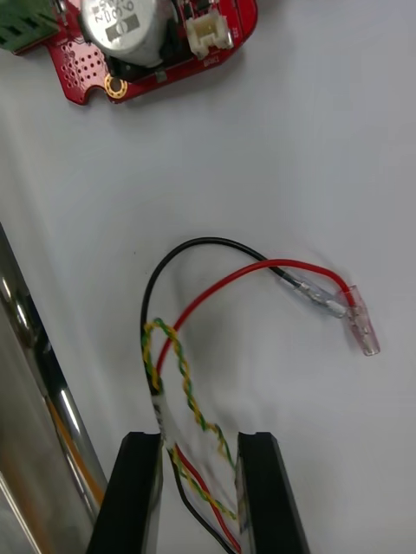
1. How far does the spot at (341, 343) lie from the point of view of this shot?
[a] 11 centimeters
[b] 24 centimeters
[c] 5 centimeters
[a]
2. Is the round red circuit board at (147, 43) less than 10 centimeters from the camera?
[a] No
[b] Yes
[b]
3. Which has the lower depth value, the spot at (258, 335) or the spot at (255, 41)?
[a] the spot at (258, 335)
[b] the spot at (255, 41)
[b]
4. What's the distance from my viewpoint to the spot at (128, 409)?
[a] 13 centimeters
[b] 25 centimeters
[a]
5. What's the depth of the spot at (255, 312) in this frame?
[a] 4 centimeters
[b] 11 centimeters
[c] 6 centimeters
[b]
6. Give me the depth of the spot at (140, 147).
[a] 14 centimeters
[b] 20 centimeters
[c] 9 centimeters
[c]
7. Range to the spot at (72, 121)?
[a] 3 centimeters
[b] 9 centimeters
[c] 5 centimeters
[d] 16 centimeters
[b]
